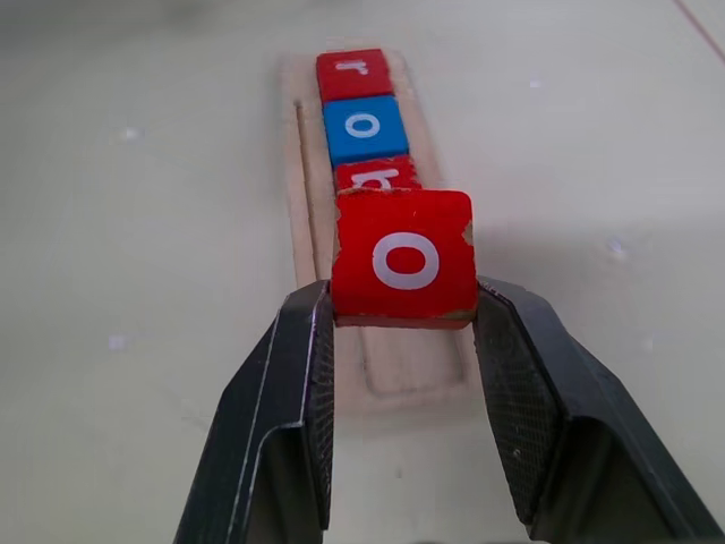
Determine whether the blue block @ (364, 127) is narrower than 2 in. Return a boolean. true
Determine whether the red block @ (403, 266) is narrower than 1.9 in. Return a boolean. true
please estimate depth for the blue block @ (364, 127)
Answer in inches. 7.4
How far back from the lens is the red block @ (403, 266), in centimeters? 9.4
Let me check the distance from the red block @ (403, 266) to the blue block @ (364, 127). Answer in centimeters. 11.1
